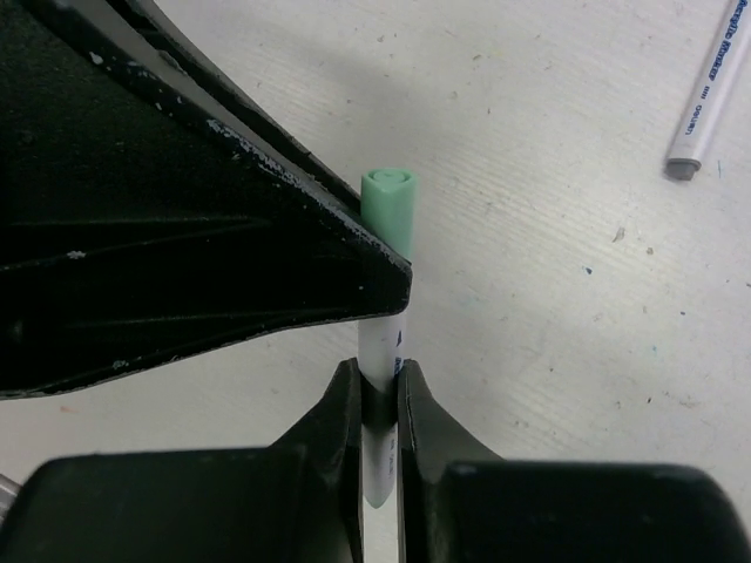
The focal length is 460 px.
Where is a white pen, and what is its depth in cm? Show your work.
Location: (709, 92)
Opposite edges: (693, 83), (728, 96)
Size in pixels = √((728 - 693)² + (96 - 83)²) = 37 px
Actual size ≈ 1.5 cm
Distance from the camera = focal length · actual size / size in pixels = 460 · 1.5 / 37 = 18.6 cm
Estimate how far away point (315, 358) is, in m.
0.228
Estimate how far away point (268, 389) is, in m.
0.232
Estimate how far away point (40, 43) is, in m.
0.061
